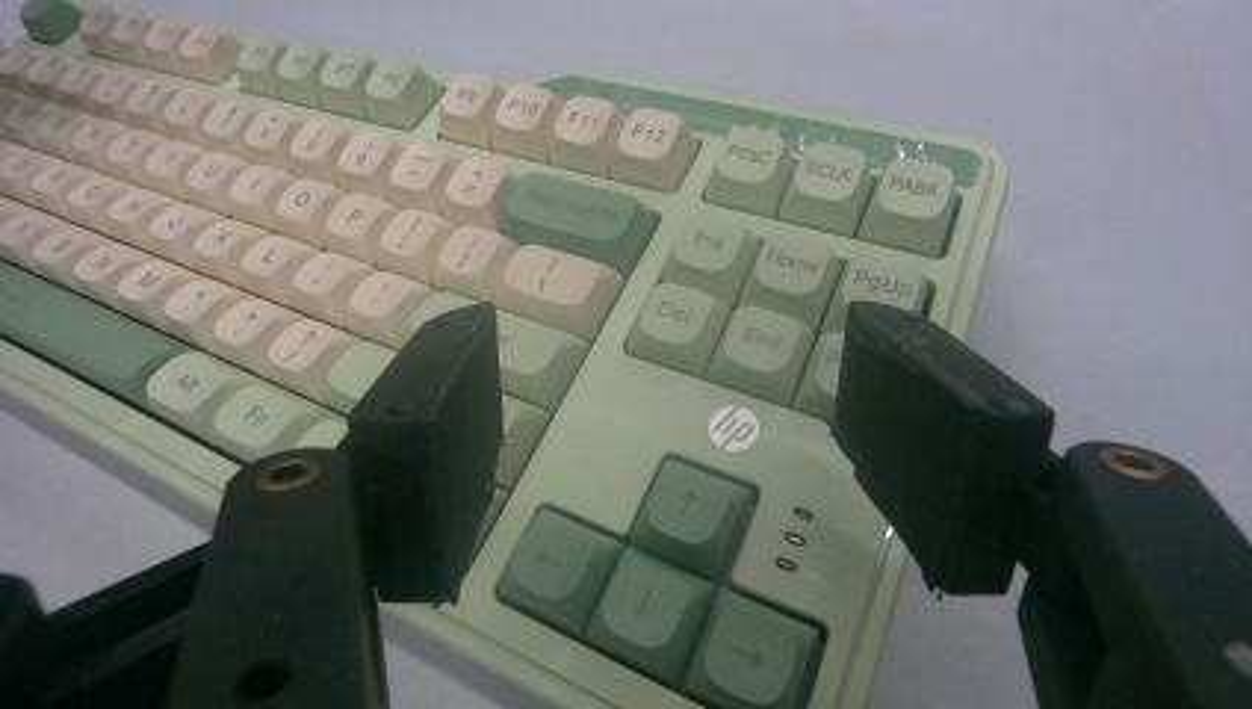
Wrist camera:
For the Backspace key near (577, 214) to reach the location of the arrow key near (651, 568), what distances along the camera's left/right, up/down and forward/back are needed? (Unit: centimeters) Positive means right and down and forward.
+1.6, +7.0, -4.2
Is the 4 centimeters finger gap wide enough to fit the arrow key? Return a boolean.
true
To place the white logo at the arrow key, would a person move it down or up in the picture?
down
Is the Backspace key slimmer than 3 centimeters? Return a boolean.
true
